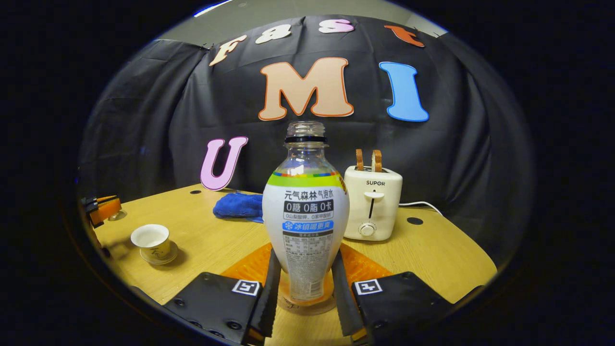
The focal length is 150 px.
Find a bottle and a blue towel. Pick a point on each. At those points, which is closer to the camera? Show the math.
Bottle: pixel (306, 202), depth ~ 7.9 cm
Blue towel: pixel (240, 204), depth ~ 38.1 cm
Depths: 7.9 < 38.1
Closer to the camera: bottle
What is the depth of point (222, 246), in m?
0.253
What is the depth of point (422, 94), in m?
0.381
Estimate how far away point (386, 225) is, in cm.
28.2
